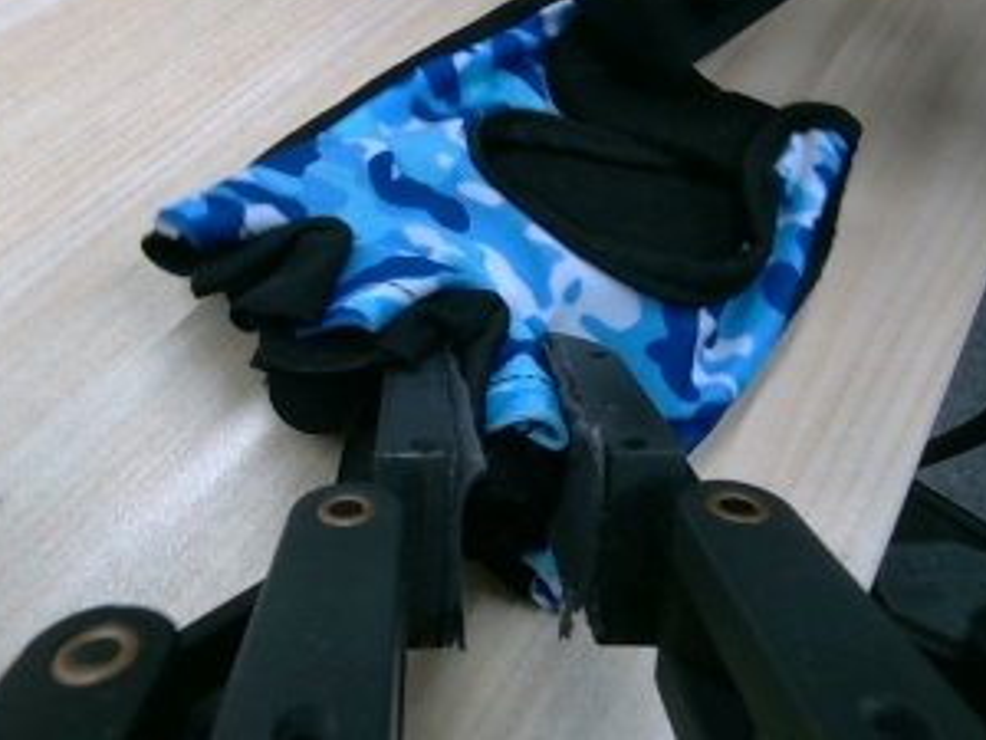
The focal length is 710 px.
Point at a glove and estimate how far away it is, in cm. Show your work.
Position in the image: (540, 189)
Opposite edges: (400, 66), (705, 433)
Apparent span = √((705 - 400)² + (433 - 66)²) = 477 px
Physical span ≈ 6.8 cm
Distance from the camera = focal length · physical span / apparent span = 710 · 6.8 / 477 = 10.1 cm
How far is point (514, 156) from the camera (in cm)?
10.3
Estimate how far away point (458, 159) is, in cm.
9.8
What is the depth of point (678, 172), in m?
0.108
